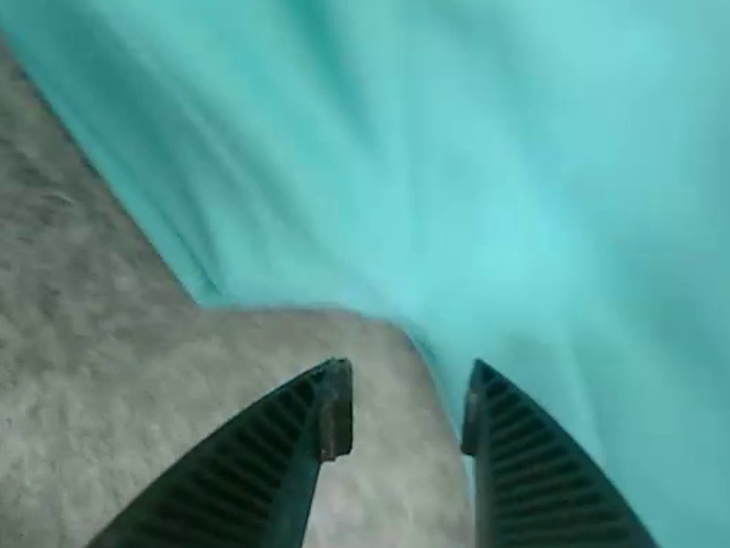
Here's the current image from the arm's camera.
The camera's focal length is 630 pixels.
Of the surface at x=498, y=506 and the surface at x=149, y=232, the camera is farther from the surface at x=149, y=232.
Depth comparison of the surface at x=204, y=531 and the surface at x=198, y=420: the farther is the surface at x=198, y=420.
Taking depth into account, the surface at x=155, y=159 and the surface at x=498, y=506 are 4 in apart.
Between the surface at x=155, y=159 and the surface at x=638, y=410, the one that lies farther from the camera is the surface at x=638, y=410.
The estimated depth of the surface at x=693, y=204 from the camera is 6 in.
